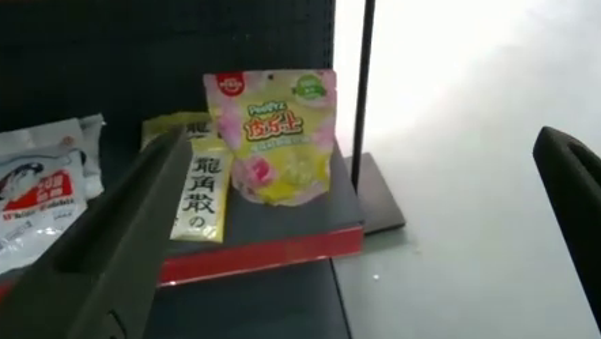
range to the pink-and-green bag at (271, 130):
0.614 metres
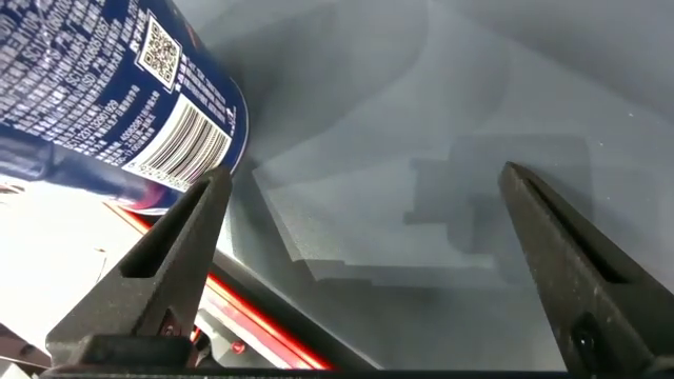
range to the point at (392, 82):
0.139 metres
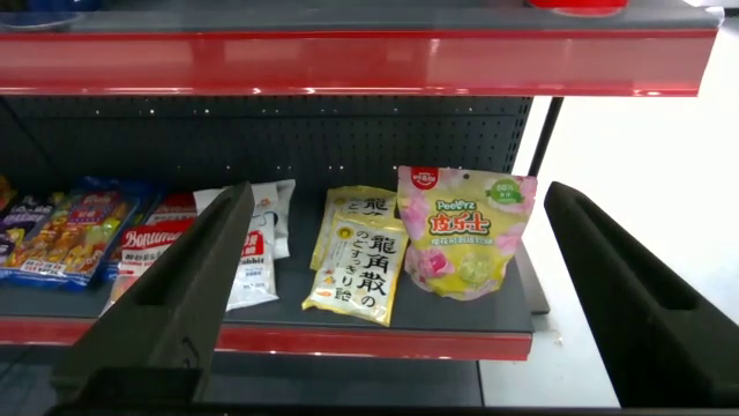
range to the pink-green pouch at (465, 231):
0.518 metres
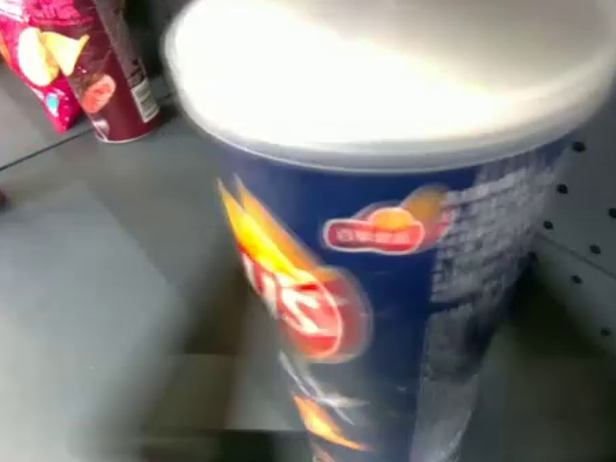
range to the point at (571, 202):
0.219 metres
